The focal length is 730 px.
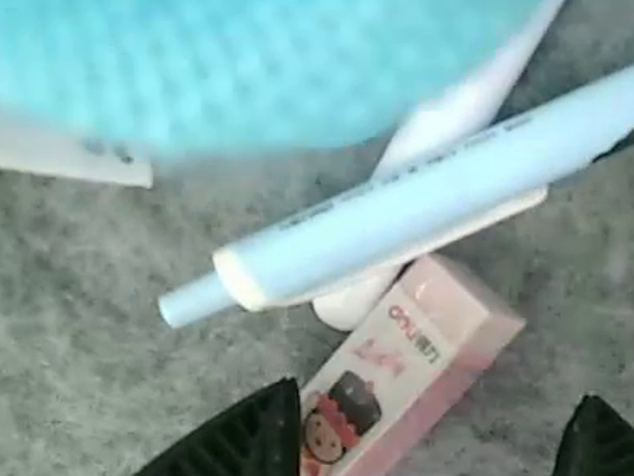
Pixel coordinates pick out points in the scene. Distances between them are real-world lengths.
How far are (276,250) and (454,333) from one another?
0.031m

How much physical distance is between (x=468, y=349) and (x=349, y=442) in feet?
0.089

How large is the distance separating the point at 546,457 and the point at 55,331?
3.72 inches

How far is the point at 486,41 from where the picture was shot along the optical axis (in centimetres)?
11.0

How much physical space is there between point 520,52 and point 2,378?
0.108 m

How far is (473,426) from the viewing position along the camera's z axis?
0.439 feet

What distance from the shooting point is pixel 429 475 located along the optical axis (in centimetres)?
13.7

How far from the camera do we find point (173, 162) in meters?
0.125

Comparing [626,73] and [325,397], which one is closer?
[626,73]

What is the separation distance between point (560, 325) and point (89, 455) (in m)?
0.093

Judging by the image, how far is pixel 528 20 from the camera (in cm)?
10.9

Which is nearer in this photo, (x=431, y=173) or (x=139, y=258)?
(x=431, y=173)

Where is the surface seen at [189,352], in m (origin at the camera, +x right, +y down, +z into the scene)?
(-0.023, 0.021, 0.134)

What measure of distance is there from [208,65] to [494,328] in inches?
2.40

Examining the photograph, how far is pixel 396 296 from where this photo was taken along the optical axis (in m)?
0.119

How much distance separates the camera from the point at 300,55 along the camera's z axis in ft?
0.379

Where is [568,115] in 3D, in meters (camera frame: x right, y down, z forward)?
(0.035, -0.017, 0.101)

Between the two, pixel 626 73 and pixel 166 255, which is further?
pixel 166 255

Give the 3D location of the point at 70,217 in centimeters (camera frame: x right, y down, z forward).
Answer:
(-4.3, -0.3, 12.9)

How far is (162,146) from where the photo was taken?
0.400 ft

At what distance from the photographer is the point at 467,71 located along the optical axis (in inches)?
4.39
